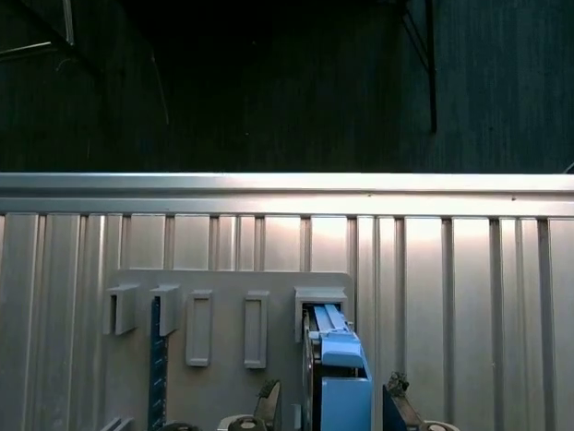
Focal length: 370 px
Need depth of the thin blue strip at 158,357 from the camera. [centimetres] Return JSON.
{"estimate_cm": 28.4}
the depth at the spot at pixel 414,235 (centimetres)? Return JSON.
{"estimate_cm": 30.8}
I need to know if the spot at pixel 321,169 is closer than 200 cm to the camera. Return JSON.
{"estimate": true}
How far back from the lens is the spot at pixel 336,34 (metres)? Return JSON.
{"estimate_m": 1.129}
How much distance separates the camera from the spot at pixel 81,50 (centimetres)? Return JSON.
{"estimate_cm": 115.5}
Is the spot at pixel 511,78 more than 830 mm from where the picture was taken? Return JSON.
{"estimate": true}
